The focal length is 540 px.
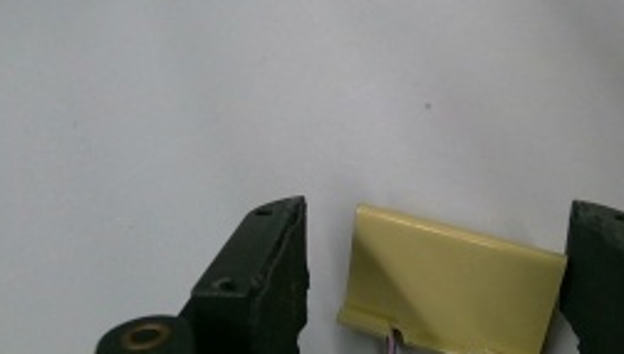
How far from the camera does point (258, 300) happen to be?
70 mm

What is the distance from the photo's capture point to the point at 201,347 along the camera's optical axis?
7.0 cm

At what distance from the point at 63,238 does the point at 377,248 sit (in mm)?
96

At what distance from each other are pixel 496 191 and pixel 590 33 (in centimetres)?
5.0

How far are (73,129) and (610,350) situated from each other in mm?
151

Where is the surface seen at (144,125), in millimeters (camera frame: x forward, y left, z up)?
(160, 46, 14)

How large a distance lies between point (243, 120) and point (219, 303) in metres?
0.09

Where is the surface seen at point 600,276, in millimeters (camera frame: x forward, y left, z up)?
(73, -42, -14)

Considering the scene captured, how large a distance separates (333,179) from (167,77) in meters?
0.06

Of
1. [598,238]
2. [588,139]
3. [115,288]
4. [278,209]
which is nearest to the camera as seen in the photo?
[598,238]

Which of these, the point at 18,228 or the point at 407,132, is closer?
the point at 407,132

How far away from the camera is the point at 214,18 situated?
169mm

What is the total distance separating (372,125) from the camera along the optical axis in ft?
0.46

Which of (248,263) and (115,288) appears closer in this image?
(248,263)

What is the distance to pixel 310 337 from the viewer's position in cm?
12.2

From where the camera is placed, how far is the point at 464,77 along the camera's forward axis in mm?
137

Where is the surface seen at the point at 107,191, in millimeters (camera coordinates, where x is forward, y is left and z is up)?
(154, 55, -4)

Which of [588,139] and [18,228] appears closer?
[588,139]

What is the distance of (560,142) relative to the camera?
0.402 feet

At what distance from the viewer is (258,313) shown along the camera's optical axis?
70mm

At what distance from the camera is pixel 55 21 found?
0.611 ft

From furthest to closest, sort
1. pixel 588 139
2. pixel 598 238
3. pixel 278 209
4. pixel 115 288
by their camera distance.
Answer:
pixel 115 288, pixel 588 139, pixel 278 209, pixel 598 238

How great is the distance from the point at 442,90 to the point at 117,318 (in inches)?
3.91
